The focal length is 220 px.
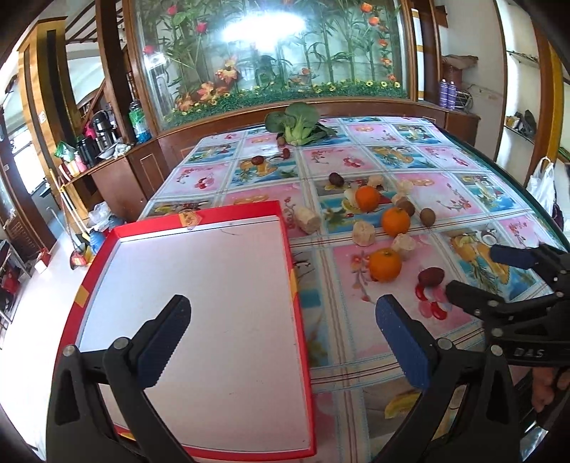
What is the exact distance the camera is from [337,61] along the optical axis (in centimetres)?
105.6

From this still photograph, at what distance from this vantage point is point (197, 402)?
0.405ft

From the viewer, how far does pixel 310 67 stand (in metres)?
1.086

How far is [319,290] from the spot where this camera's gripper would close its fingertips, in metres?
0.081

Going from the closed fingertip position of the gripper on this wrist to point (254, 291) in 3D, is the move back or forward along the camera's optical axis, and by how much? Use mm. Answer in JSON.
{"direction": "forward", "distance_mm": 74}

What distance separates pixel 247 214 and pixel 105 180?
1.581 m

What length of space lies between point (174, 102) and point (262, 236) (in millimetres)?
1416

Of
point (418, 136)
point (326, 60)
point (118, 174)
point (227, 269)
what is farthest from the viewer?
point (118, 174)

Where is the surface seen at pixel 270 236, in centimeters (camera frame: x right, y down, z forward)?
(-1.5, 0.2, 26.1)

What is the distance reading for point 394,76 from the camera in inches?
42.51

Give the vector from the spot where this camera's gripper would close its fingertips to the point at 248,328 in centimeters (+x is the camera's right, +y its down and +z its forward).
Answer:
(-2.9, 4.5, 4.3)

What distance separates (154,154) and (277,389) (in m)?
1.559

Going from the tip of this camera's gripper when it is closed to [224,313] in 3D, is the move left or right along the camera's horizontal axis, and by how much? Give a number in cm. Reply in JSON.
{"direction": "left", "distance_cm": 5.3}

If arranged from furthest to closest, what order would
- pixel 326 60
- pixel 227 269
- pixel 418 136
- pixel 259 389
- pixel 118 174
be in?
pixel 118 174 > pixel 326 60 > pixel 418 136 > pixel 227 269 > pixel 259 389

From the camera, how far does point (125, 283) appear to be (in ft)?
0.715

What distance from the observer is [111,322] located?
17.6 centimetres

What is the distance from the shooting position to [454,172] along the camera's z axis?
33.4 centimetres

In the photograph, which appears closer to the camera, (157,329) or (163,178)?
(157,329)

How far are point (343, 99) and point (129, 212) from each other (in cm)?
172.7

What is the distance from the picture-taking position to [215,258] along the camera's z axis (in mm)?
240

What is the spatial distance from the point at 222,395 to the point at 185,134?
1.455 meters

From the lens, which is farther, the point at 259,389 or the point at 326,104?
the point at 326,104

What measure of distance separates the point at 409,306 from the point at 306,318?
0.096 m

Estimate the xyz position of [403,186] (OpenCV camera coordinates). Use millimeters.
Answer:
(182, -73, 291)

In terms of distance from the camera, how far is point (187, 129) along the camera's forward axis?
1.194m

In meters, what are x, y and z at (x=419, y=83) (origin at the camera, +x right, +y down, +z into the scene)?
(1.040, -1.157, 1.129)

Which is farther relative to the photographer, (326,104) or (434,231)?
(326,104)
